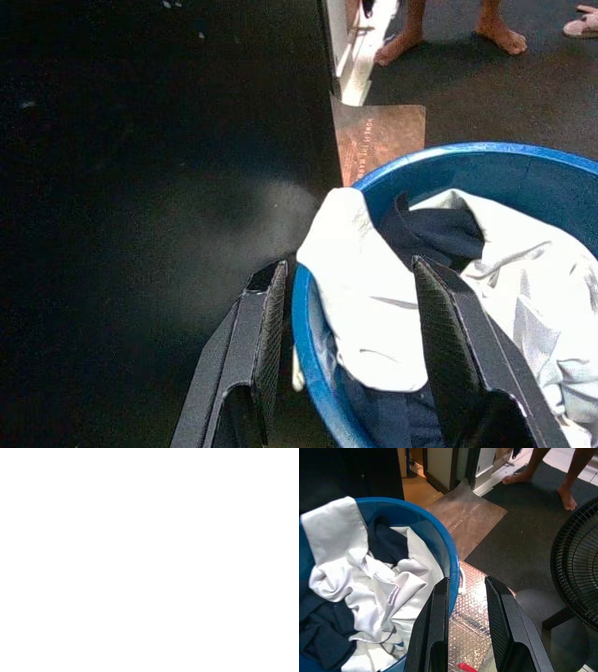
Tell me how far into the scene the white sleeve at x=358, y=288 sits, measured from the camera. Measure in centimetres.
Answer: approximately 35.2 cm
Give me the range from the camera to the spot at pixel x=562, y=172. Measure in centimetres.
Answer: approximately 32.8 cm
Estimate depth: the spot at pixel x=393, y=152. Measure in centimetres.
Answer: approximately 108.4 cm
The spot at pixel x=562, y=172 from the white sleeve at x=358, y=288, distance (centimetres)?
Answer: approximately 20.1 cm
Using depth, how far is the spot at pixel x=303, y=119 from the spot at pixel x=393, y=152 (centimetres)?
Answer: approximately 78.5 cm
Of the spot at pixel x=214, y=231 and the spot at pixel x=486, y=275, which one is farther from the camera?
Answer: the spot at pixel x=486, y=275
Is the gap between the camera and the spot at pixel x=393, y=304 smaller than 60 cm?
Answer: yes
